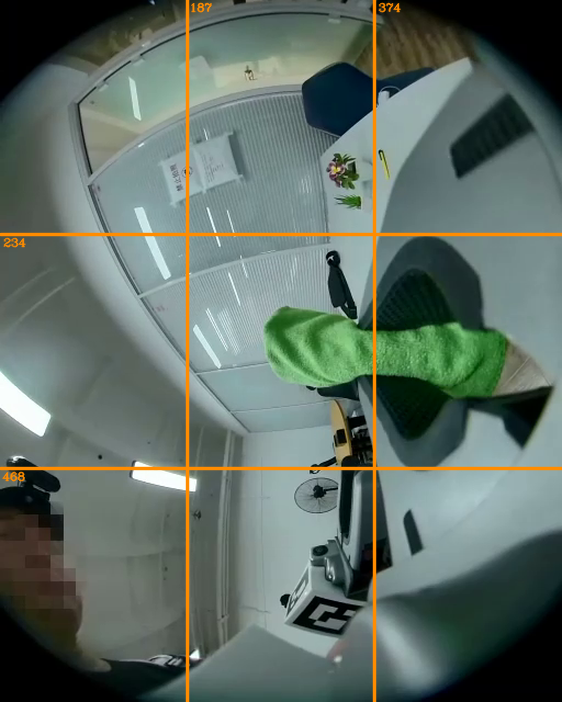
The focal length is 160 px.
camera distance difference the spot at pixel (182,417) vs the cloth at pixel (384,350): 2.75 m
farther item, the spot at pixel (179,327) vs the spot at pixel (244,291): the spot at pixel (179,327)
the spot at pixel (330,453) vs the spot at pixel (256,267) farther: the spot at pixel (330,453)
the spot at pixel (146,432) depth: 2.11 m
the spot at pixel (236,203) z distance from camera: 0.81 m
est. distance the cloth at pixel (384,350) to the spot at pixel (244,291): 1.28 m
